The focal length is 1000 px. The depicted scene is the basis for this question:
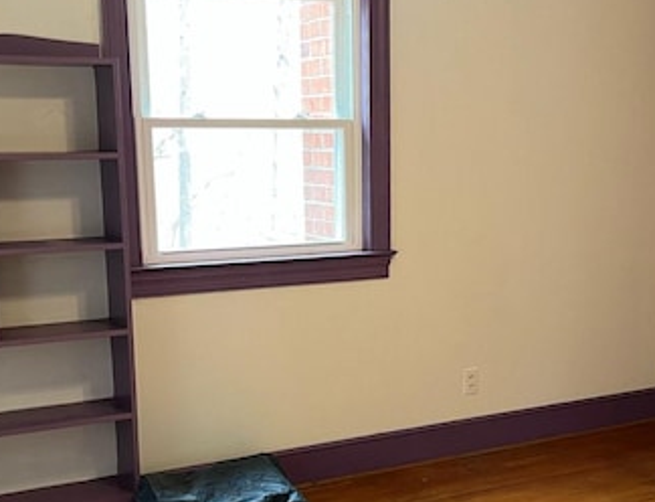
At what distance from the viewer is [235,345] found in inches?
155

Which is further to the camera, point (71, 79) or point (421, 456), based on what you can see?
point (421, 456)

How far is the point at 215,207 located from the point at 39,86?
0.77m

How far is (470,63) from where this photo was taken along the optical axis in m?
4.30

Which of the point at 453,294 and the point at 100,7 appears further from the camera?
the point at 453,294

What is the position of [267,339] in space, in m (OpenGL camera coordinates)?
(-0.24, -0.35, -3.99)

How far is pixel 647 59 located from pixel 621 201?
673mm

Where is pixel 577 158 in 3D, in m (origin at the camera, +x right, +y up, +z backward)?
(1.16, 0.43, -4.61)

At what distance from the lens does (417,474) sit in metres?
4.22

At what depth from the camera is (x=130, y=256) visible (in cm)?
368

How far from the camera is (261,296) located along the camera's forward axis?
3962mm

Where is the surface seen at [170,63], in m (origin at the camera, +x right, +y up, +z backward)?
(-0.57, 0.68, -3.80)

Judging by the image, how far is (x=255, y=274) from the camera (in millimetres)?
3920

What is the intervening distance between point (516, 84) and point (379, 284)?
109 centimetres

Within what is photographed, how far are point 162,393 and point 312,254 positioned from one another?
821 millimetres

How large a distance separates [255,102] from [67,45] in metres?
0.75

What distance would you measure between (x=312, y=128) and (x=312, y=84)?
0.60 feet

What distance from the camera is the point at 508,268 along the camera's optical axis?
4.49 metres

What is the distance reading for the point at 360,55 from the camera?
160 inches

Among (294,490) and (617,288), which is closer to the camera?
(294,490)

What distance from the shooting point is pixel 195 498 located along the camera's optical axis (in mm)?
3470
